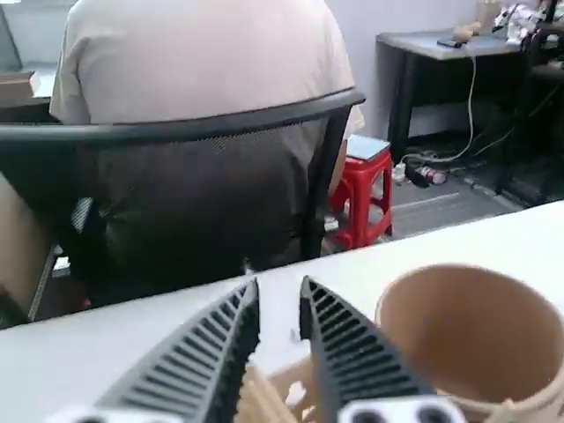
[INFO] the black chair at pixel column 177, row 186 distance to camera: 50.7 centimetres
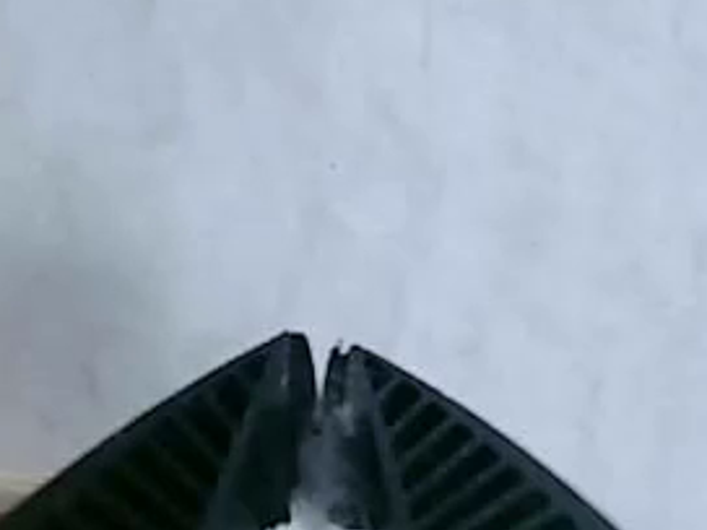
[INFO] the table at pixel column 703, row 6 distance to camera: 22.4 centimetres
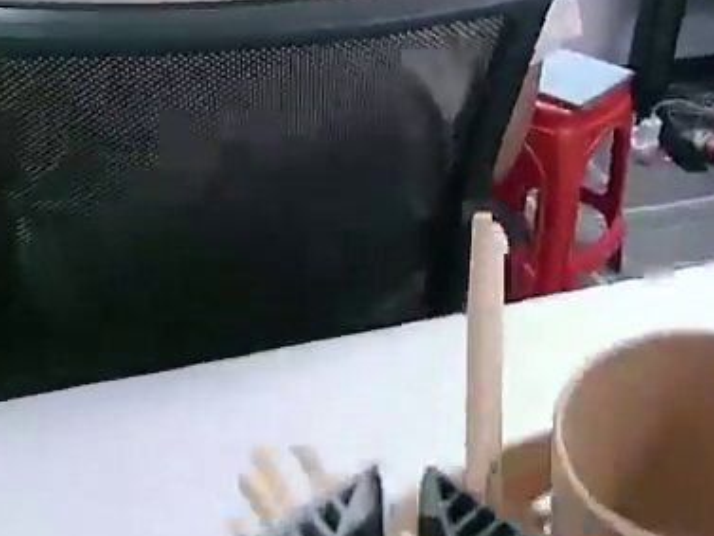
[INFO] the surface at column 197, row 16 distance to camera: 45.3 centimetres
